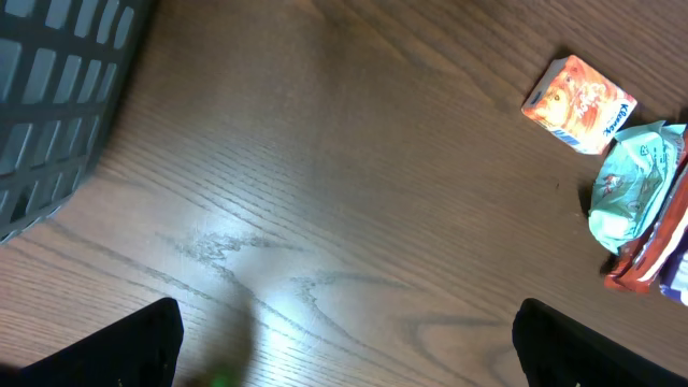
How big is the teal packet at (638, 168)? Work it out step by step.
Physical size ≈ 12.0 cm
Edge pixels: (605, 246), (659, 121)
Apparent size = √((659 - 605)² + (246 - 121)²) = 136 px
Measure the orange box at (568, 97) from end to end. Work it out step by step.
Physical size ≈ 7.4 cm
Edge pixels: (541, 79), (616, 130)
Apparent size = √((616 - 541)² + (130 - 79)²) = 91 px
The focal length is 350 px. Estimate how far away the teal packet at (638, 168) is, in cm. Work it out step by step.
Distance from the camera = focal length × physical size / apparent size = 350 × 12.0 / 136 = 30.9 cm
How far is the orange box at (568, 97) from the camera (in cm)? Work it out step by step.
Distance from the camera = focal length × physical size / apparent size = 350 × 7.4 / 91 = 28.5 cm
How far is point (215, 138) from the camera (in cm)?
28.9
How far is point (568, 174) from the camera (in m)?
0.327
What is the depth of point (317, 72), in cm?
28.6
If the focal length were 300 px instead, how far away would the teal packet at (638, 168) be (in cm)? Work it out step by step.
Distance from the camera = focal length × physical size / apparent size = 300 × 12.0 / 136 = 26.5 cm
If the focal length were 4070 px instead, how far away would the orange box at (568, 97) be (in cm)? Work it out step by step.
Distance from the camera = focal length × physical size / apparent size = 4070 × 7.4 / 91 = 331.0 cm
